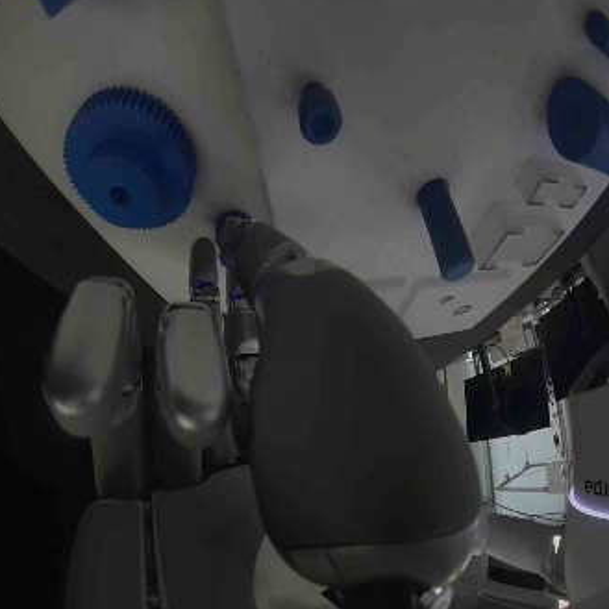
Judging from the image, the short peg is about 1.8 cm long.
Between the short peg and the blue gear, the distance is 7.0 cm.
From the viewpoint of this photo, the blue gear is 7.6 cm away.
